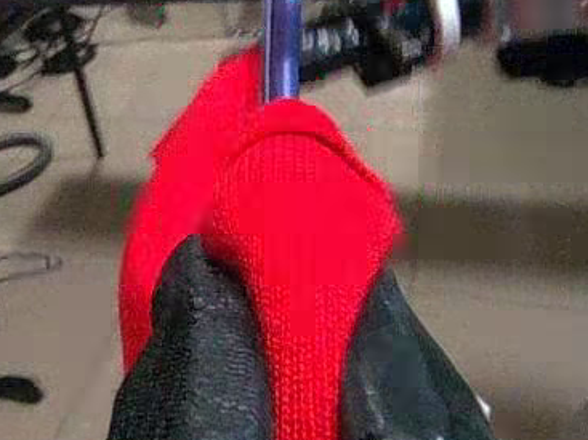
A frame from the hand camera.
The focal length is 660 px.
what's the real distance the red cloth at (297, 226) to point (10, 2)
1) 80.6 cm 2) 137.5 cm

1)

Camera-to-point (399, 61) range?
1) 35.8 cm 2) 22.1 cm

1)

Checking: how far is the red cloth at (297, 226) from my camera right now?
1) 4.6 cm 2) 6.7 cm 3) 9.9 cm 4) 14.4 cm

2)

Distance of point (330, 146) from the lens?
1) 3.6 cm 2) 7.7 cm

2)

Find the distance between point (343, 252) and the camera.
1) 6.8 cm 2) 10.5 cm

1)

